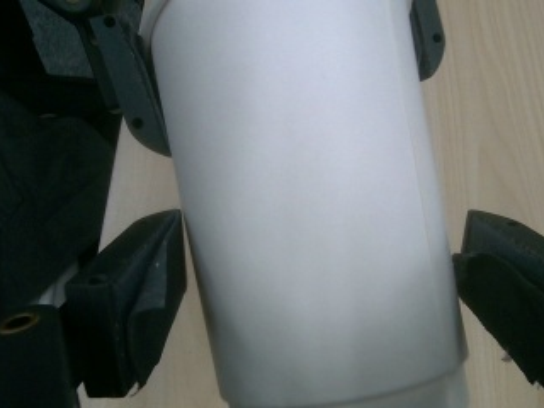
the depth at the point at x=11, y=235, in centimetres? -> 26.9 cm
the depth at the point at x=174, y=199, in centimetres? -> 22.1 cm
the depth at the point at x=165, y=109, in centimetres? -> 8.8 cm
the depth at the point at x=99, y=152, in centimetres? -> 29.3 cm
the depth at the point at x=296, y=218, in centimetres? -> 6.6 cm
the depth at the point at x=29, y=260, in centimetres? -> 26.2 cm
